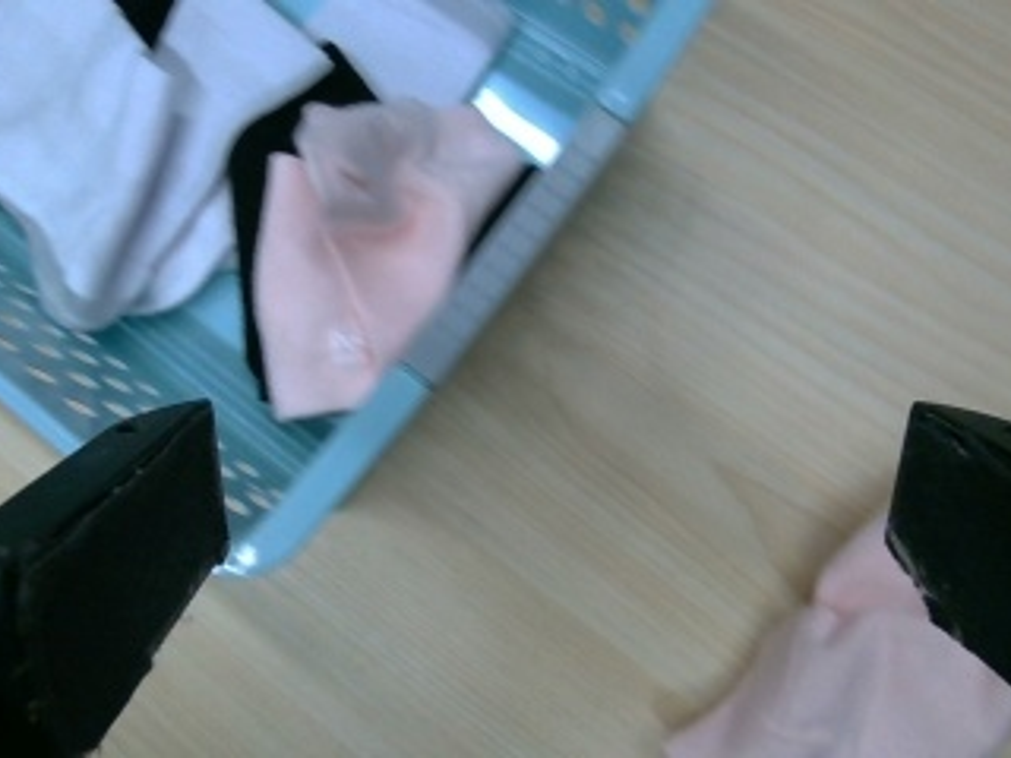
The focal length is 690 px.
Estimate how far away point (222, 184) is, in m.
0.240
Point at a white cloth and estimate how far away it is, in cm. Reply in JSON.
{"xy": [93, 124], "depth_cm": 23.9}
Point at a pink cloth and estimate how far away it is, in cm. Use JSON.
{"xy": [399, 175], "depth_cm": 21.4}
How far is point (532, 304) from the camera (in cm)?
24.4
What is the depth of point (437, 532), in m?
0.237
